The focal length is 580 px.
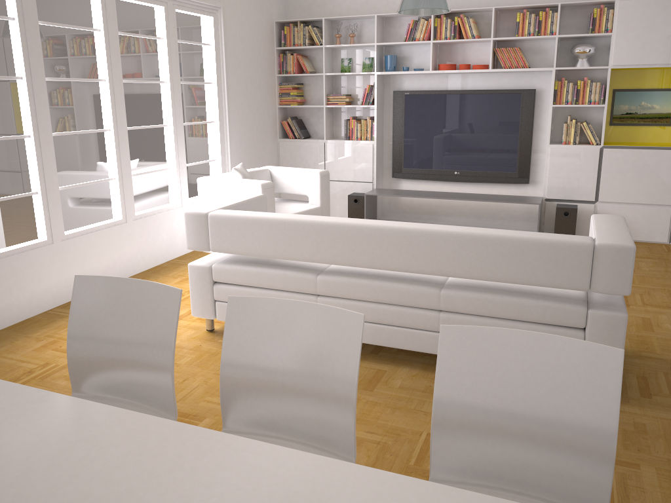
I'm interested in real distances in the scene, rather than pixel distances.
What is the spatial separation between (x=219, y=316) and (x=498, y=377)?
8.32ft

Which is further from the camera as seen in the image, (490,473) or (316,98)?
(316,98)

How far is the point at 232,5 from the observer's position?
6379 millimetres

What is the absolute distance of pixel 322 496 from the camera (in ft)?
4.11

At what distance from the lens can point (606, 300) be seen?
3.05 metres

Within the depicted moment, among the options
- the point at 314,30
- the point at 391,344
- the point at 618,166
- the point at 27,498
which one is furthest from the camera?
the point at 314,30

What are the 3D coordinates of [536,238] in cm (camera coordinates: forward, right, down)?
(296, 103, -1)

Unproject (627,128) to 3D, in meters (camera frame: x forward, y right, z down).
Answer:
(6.32, 3.18, -1.20)

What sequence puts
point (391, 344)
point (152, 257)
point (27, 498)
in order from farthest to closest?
point (152, 257) > point (391, 344) > point (27, 498)

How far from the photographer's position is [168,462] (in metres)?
1.38

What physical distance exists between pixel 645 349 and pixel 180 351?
9.59 ft

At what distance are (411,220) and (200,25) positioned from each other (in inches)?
133

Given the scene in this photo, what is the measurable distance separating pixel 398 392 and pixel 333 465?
6.04ft

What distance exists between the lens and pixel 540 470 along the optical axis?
1576 mm

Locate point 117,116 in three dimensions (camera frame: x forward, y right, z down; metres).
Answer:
(4.92, -1.84, -1.04)

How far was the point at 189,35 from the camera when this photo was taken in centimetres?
580

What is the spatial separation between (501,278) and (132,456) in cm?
217

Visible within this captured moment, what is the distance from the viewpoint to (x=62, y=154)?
4480 mm

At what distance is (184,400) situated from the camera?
3.08m

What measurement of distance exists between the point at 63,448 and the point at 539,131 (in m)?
6.28

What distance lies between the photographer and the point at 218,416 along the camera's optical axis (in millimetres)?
2926

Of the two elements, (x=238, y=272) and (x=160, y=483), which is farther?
(x=238, y=272)
